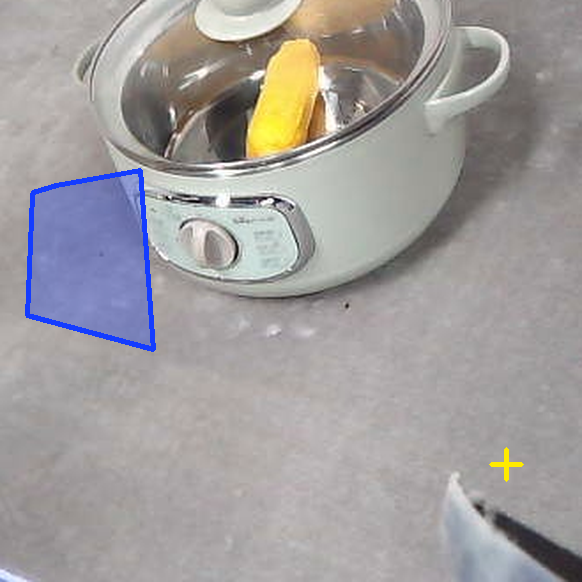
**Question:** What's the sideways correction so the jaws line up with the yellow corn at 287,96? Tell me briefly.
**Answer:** Close to 5.0 cm to the right.

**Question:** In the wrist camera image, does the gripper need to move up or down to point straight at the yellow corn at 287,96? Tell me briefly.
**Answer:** Move the hand up.

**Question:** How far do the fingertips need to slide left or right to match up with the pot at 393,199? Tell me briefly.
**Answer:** My estimate is 11.5 cm to the right.

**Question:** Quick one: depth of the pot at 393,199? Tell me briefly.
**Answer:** Approximately 49.6 cm.

